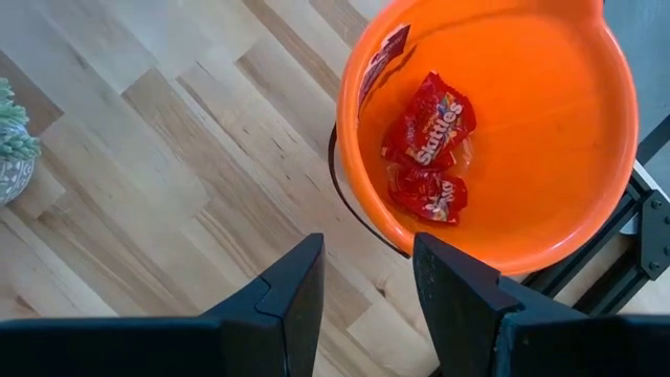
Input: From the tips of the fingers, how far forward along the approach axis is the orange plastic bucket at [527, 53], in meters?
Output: Approximately 0.140 meters
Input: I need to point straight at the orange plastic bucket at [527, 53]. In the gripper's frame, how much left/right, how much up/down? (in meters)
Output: 0.109 meters to the right and 0.061 meters up
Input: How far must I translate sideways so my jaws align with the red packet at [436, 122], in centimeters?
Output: 6.9 centimeters to the right
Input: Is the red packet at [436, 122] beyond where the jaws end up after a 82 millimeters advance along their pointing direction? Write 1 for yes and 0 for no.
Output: 1
